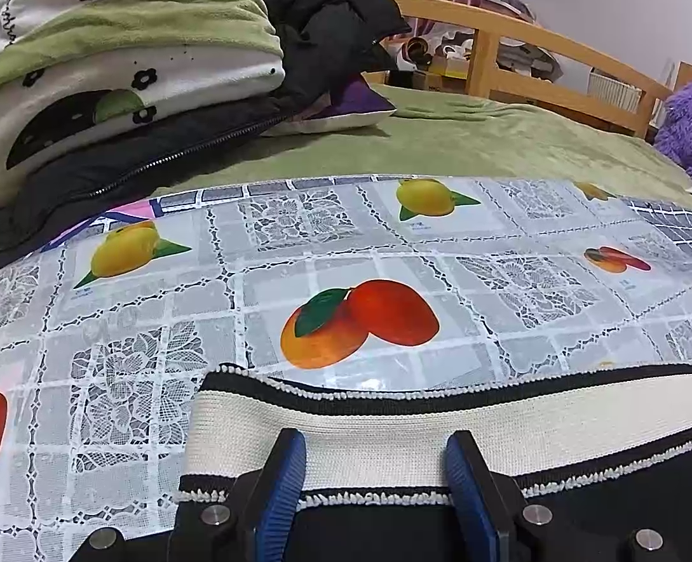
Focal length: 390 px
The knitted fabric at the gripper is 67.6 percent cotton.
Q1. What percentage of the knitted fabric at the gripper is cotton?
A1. 67.6 percent

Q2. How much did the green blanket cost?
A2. The photo can't show that.

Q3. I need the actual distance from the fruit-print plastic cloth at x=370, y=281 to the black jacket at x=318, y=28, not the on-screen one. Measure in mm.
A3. approx. 414 millimetres

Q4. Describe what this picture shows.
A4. A gripper holds a black and cream knitted fabric item over a fruit-patterned cloth, with a green cover, a wooden rail and a pile of bedding behind.

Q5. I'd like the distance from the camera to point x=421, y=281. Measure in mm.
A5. approx. 233 millimetres

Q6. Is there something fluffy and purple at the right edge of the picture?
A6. Yes, a fluffy purple item is partly visible there.

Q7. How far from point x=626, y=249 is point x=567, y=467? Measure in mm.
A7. approx. 302 millimetres

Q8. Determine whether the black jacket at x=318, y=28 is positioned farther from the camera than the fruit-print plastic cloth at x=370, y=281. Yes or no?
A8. yes

